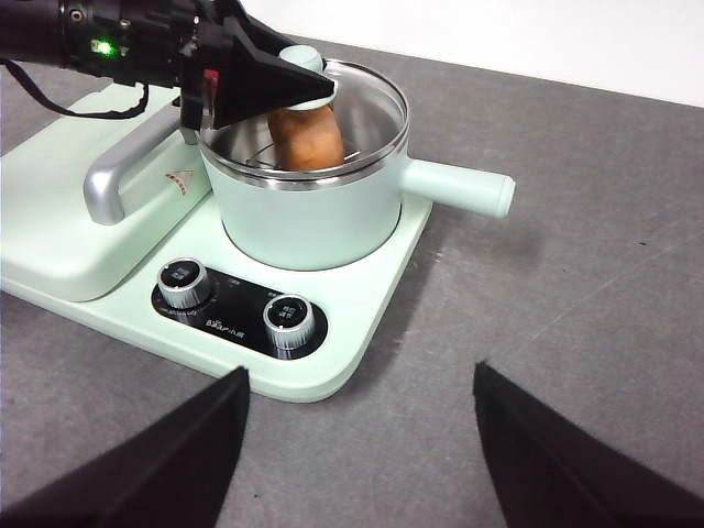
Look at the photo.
i need the depth for the point at column 29, row 54
Answer in a sentence.
=> As far as I can tell, the point at column 29, row 54 is 279 millimetres from the camera.
distance from camera to the point at column 539, row 449? Answer in a sentence.
=> The z-distance from the camera to the point at column 539, row 449 is 85 millimetres.
The point at column 673, row 118 — depth? Answer in a sentence.
=> Measured from the camera, the point at column 673, row 118 is 625 millimetres away.
What's nearer the camera in this picture, the point at column 314, row 387 or the point at column 20, row 376? Answer in a sentence.
=> Comparing the point at column 314, row 387 with the point at column 20, row 376, the nearer to the camera is the point at column 314, row 387.
I'm wondering how far the point at column 673, row 118 is from the point at column 539, row 449. Answer in a sentence.
=> Taking depth into account, the point at column 539, row 449 and the point at column 673, row 118 are 684 millimetres apart.
Work out how far the point at column 228, row 345 is from the point at column 314, row 387. Answer in a sentence.
=> The straight-line distance between the point at column 228, row 345 and the point at column 314, row 387 is 65 millimetres.
